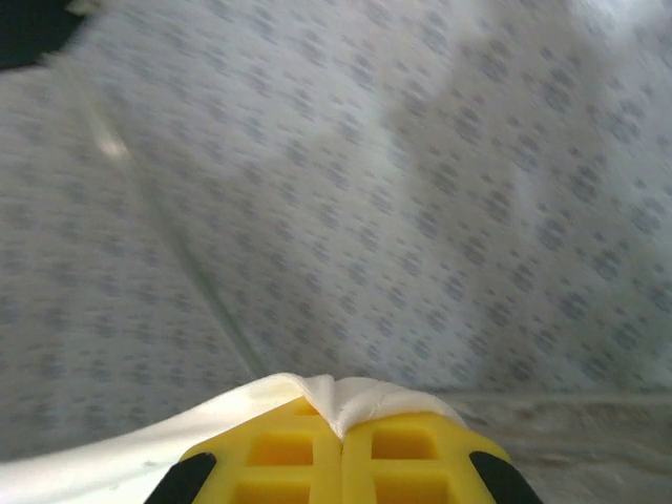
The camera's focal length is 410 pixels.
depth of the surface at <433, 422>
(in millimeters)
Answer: Depth: 73 millimeters.
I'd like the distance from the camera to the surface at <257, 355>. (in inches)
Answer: The camera is 43.2 inches from the surface at <257, 355>.
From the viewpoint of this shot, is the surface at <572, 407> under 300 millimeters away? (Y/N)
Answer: N
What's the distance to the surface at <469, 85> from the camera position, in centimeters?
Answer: 54.9 centimeters, roughly.
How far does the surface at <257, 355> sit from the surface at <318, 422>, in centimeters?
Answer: I get 107.3 centimeters.
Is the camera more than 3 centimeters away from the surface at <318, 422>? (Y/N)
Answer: Y
